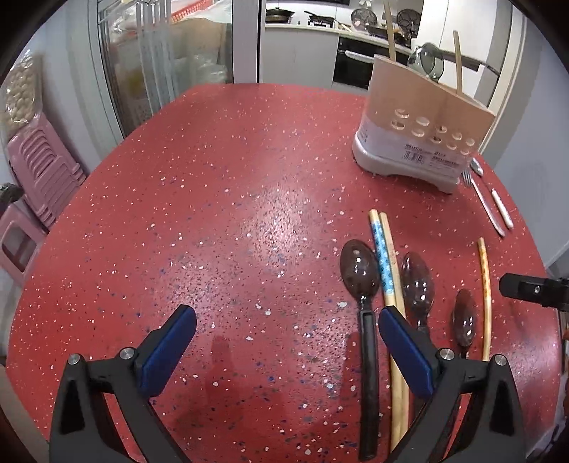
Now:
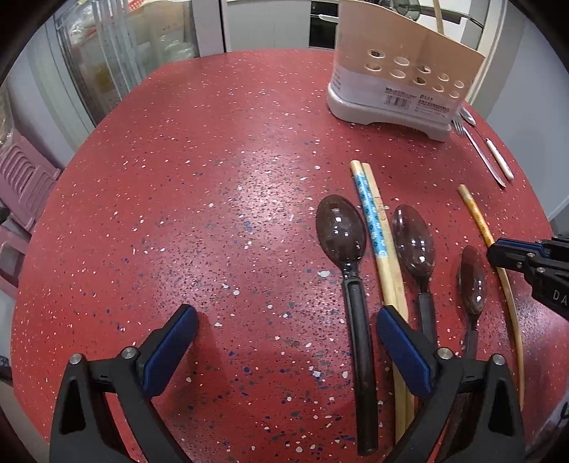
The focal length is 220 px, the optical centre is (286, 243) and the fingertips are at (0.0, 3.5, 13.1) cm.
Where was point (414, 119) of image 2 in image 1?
[428, 173]
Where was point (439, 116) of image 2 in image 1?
[449, 171]
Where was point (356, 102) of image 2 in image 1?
[378, 154]
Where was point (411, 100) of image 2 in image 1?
[427, 156]
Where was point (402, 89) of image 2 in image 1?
[420, 146]
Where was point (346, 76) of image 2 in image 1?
[373, 130]
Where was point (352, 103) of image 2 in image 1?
[375, 155]
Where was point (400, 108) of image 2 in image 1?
[417, 162]
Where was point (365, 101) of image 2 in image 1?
[387, 155]
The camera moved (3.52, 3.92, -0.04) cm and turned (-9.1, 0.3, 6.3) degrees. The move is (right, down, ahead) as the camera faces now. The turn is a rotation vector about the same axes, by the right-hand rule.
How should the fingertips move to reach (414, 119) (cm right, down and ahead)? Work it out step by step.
In image 1: (428, 173)
Lens distortion: too large to triangulate
Depth by eye ~ 16.0 cm
Right of the camera ~ 12.3 cm
Down from the camera ~ -11.8 cm
Offset = (right, down, depth) - fingertips = (12.3, -11.8, 16.0) - (0.0, 3.5, 13.1) = (12.3, -15.3, 2.9) cm
If I closed now, would that point be between the fingertips? no
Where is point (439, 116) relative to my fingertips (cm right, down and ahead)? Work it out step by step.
In image 1: (449, 171)
Lens distortion: too large to triangulate
Depth by eye ~ 15.1 cm
Right of the camera ~ 15.1 cm
Down from the camera ~ -12.5 cm
Offset = (right, down, depth) - fingertips = (15.1, -12.5, 15.1) - (0.0, 3.5, 13.1) = (15.1, -16.0, 2.0) cm
If I closed now, would that point be between the fingertips? no
